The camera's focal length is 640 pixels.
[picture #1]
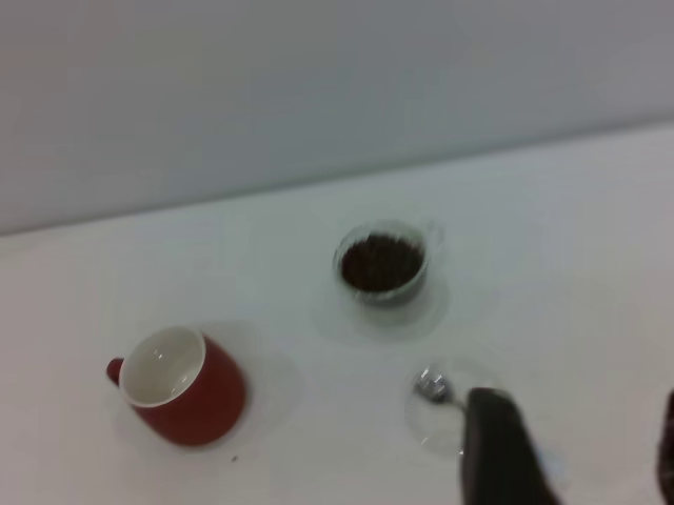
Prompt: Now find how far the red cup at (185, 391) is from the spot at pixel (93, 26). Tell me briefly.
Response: Estimated: 35.1 cm.

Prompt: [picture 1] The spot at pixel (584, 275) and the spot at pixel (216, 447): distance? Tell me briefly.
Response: Around 36.4 cm.

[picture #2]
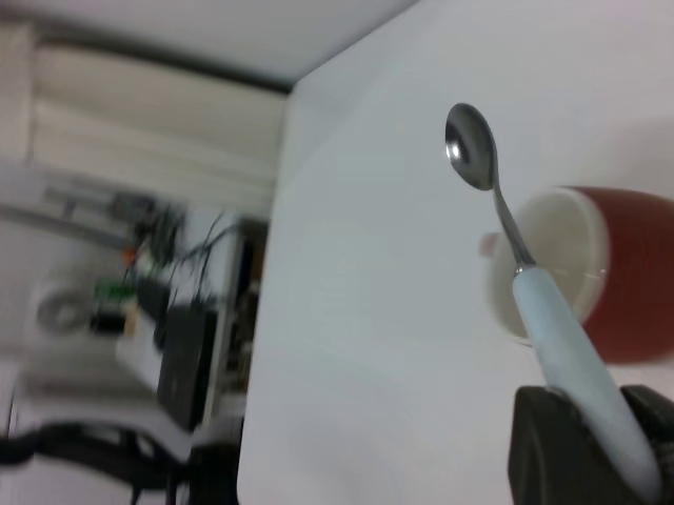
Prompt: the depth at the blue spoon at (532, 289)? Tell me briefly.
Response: Roughly 14.0 cm.

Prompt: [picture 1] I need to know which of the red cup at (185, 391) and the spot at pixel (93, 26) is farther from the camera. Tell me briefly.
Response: Probably the spot at pixel (93, 26).

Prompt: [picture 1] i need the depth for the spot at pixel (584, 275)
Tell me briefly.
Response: About 57.6 cm from the camera.

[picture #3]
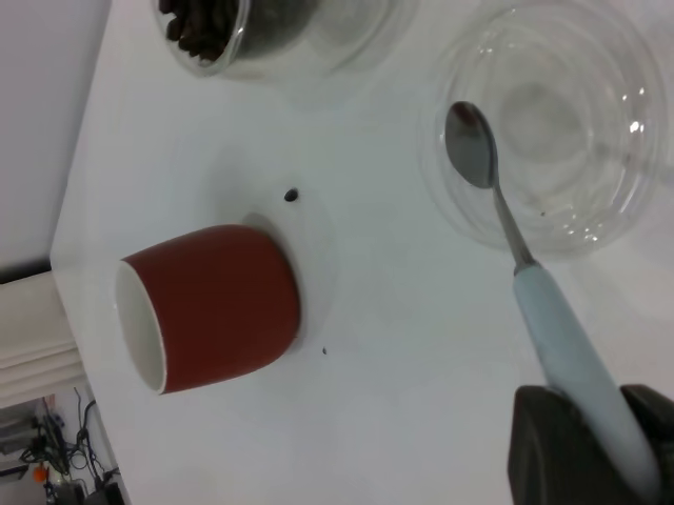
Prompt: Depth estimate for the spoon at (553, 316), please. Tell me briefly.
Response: Close to 13.5 cm.

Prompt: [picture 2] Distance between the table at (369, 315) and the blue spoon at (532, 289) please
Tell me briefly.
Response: Close to 48.3 cm.

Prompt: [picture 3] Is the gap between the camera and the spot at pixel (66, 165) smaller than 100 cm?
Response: yes

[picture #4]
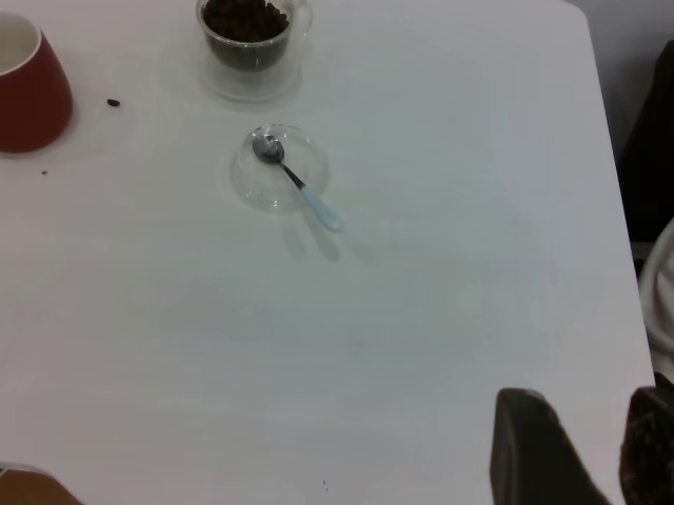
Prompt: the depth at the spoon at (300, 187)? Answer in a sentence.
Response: Its depth is about 56.8 cm.

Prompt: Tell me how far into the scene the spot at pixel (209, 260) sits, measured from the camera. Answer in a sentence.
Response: The depth is 52.7 cm.

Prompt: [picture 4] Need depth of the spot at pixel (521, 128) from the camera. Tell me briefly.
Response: About 62.9 cm from the camera.

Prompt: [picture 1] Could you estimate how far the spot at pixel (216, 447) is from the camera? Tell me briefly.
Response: Roughly 57.7 cm.

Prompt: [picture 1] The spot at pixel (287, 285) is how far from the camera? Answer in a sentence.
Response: It's about 67.0 cm away.

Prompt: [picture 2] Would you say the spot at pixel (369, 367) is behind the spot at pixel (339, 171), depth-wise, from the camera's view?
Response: no

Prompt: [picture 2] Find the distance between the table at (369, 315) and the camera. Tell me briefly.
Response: 62.1 cm, roughly.

